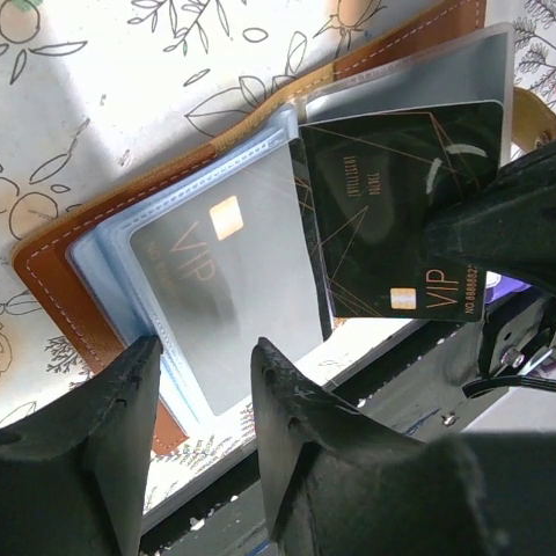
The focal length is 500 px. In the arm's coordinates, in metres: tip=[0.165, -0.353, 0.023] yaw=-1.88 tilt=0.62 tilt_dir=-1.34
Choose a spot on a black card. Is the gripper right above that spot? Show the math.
Black card: at (399, 162)
Where the gripper would land: (189, 332)
Offset right in the picture ~ 0.060 m
Offset up in the picture ~ 0.050 m
Picture right, in the arm's axes = (cos(yaw), sin(yaw)) = (cos(-1.88), sin(-1.88)) = (-0.304, -0.953)
Picture up, in the arm's axes = (-sin(yaw), cos(yaw)) = (0.953, -0.304)
Move = offset right * picture right + offset up * picture up = 0.060 * (-0.304, -0.953) + 0.050 * (0.953, -0.304) = (0.029, -0.072) m
Goal = tip + move = (0.165, -0.353) + (0.029, -0.072) = (0.194, -0.425) m
Length of the move = sqrt(0.029**2 + (-0.072)**2) = 0.078 m
Lined up (within 0.02 m)? 0.078 >= 0.02, so no
